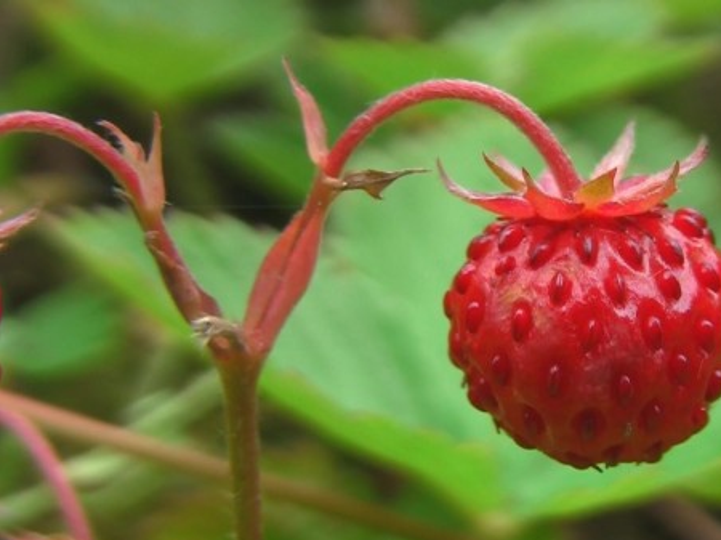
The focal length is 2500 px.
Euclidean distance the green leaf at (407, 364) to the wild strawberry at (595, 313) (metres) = 0.040
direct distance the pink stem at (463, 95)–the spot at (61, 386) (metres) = 0.069
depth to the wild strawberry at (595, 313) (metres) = 0.098
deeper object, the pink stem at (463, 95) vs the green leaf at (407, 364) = green leaf
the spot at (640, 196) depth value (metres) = 0.101
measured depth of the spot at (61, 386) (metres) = 0.157
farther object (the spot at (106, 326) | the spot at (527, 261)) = spot at (106, 326)
